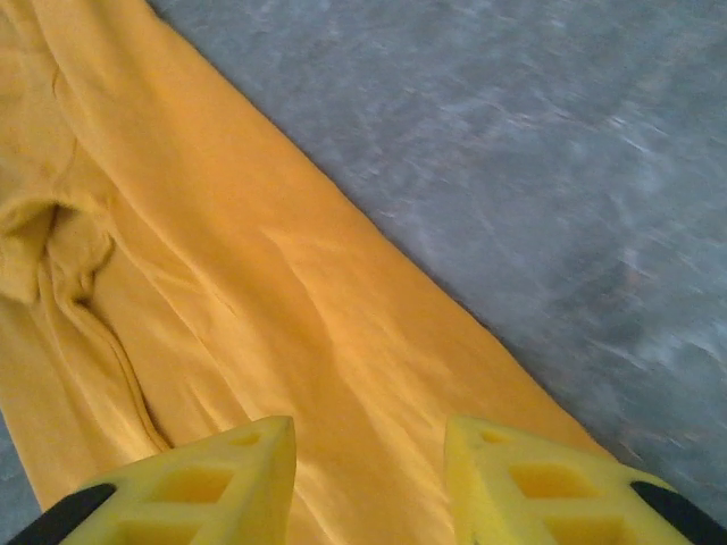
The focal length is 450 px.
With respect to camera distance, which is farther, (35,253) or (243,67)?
(35,253)

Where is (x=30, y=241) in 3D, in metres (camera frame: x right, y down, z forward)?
(-0.196, -0.016, 0.255)

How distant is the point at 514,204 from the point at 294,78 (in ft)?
0.381

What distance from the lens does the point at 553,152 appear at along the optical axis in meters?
0.154

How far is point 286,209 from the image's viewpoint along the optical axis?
0.625ft

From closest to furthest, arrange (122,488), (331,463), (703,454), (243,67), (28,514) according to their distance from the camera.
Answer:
1. (122,488)
2. (703,454)
3. (331,463)
4. (243,67)
5. (28,514)

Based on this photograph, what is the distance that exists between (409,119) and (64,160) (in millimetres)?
201

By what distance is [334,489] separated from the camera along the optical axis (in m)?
0.167

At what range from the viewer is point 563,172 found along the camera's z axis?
5.99 inches

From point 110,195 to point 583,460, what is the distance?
248mm

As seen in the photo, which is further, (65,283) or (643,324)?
(65,283)

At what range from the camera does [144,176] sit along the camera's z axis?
0.216m

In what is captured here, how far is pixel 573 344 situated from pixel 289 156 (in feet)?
0.450

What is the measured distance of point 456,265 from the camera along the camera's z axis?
167 mm

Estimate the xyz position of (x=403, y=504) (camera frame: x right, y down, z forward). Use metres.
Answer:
(0.013, 0.085, 0.159)

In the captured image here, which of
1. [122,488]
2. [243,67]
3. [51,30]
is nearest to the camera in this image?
[122,488]

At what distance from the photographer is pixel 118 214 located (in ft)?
0.763

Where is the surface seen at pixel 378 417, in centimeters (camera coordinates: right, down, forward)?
(0.4, 5.6, 16.6)

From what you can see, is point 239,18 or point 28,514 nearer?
point 239,18

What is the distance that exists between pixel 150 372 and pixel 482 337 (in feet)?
0.555

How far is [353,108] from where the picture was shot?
0.189 meters

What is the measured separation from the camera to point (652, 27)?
0.142 meters

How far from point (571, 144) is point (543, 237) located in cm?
3.3
